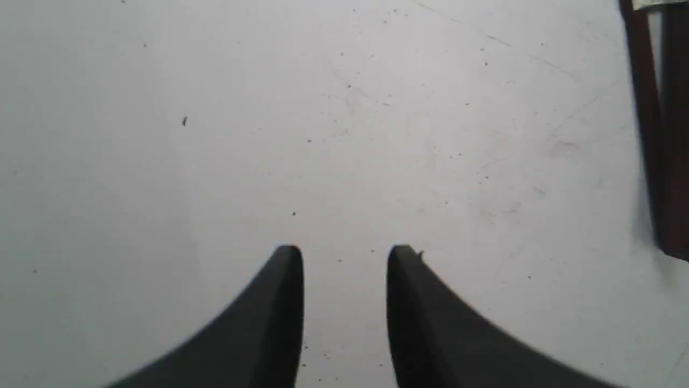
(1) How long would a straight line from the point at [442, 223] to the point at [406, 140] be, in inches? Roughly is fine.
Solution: Straight line: 2 in.
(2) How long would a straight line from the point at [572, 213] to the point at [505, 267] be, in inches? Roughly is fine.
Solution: Straight line: 2 in.
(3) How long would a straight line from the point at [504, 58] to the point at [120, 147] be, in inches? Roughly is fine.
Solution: Straight line: 7 in.
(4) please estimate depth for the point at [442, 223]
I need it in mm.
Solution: The depth is 248 mm.
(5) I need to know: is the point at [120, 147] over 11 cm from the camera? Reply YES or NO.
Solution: YES
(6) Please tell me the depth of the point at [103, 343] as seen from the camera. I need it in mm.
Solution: Its depth is about 215 mm.
